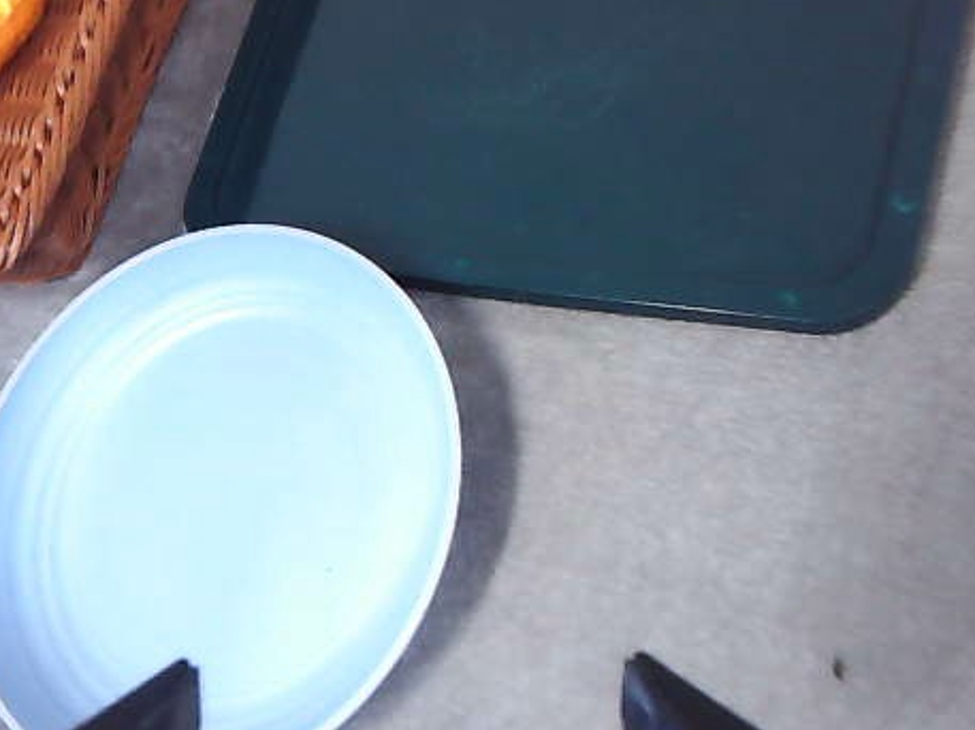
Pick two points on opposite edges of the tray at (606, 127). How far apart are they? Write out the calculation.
Actual size ≈ 27.0 cm
Opposite edges: (208, 140), (946, 140)
Size in the image = 946 - 208 = 738 px
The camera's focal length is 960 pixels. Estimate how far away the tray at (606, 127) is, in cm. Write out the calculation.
Distance from the camera = focal length * actual size / size in the image = 960 * 27.0 / 738 = 35.1 cm
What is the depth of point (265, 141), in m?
0.391
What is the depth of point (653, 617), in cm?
27.9
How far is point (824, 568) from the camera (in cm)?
26.6
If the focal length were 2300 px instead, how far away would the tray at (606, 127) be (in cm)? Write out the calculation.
Distance from the camera = focal length * actual size / size in the image = 2300 * 27.0 / 738 = 84.1 cm
